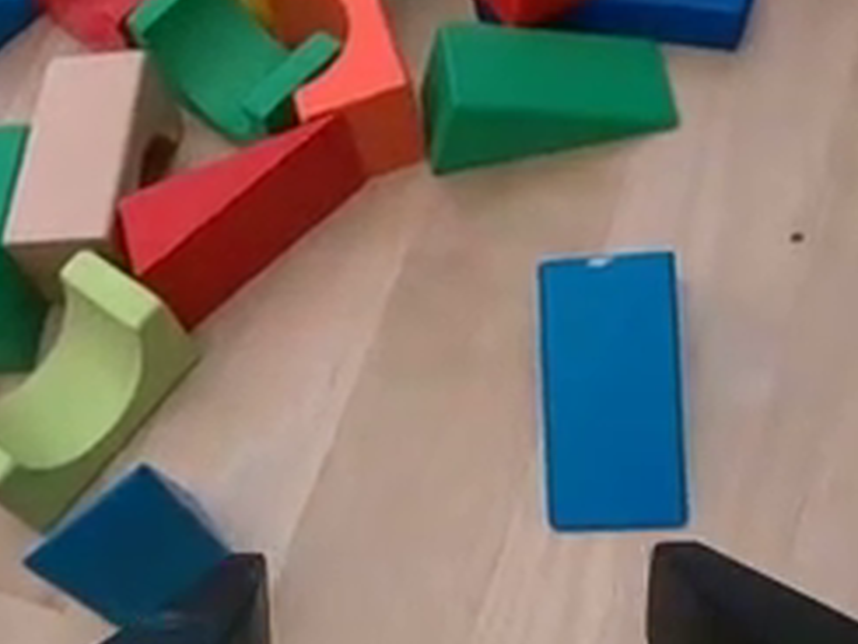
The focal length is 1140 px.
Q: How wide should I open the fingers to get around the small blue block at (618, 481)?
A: Approx. 0.029m.
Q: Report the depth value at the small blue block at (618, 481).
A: Approx. 0.247m.
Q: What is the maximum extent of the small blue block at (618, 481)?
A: Approx. 0.059m.
